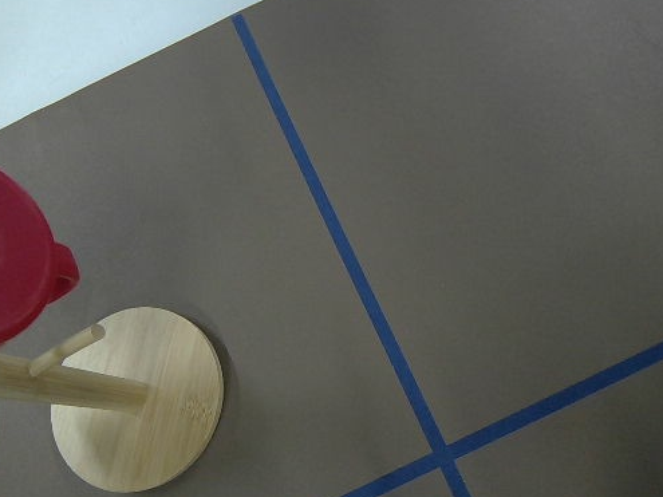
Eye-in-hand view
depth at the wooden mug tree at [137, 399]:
17.1 in
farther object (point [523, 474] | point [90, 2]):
point [90, 2]
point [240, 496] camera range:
16.8 in
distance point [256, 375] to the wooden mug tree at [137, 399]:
3.2 in
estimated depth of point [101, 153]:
21.0 in
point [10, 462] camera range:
18.3 in
